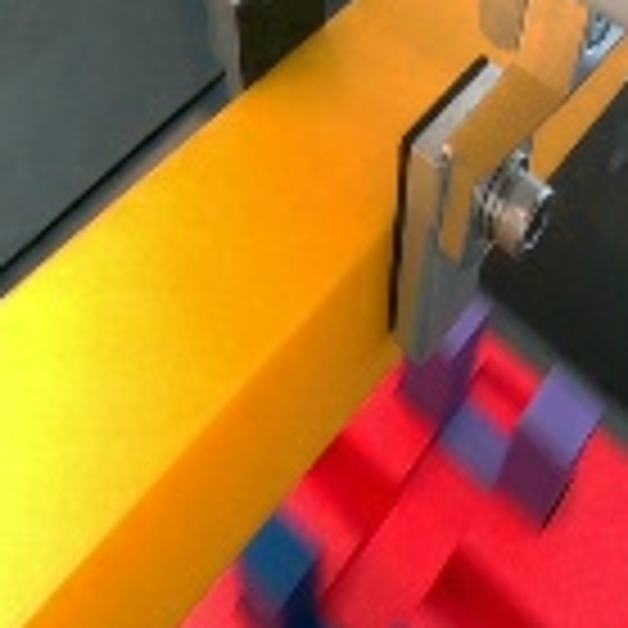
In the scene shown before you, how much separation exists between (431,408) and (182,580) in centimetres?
29.4

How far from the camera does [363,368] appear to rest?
14.3cm

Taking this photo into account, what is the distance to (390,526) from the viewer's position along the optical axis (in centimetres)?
38.9

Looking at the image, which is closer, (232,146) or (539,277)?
(232,146)

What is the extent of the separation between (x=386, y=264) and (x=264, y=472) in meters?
0.04

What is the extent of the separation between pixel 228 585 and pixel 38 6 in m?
0.37

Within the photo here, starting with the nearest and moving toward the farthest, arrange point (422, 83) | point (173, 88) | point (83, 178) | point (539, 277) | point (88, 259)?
point (88, 259), point (422, 83), point (539, 277), point (83, 178), point (173, 88)

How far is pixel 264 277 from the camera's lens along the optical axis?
121 millimetres

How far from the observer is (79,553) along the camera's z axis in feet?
0.31

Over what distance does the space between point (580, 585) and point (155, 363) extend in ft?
1.04

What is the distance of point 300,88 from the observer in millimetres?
145

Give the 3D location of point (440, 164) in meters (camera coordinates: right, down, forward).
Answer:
(0.020, -0.018, 0.115)

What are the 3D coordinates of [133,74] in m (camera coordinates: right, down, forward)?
(-0.146, -0.145, 0.581)

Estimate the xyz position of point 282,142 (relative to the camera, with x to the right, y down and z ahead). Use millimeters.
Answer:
(-6, -25, 138)

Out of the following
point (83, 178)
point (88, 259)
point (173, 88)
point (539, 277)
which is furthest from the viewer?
point (173, 88)

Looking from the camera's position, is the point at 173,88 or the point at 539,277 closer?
the point at 539,277

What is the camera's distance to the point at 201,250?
12.3 centimetres

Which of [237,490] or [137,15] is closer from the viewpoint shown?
[237,490]

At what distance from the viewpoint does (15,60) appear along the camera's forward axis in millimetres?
534

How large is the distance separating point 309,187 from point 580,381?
0.40 meters

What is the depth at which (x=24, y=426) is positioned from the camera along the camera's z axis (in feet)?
0.34

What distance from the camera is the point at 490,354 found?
430mm

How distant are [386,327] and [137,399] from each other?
0.06 meters
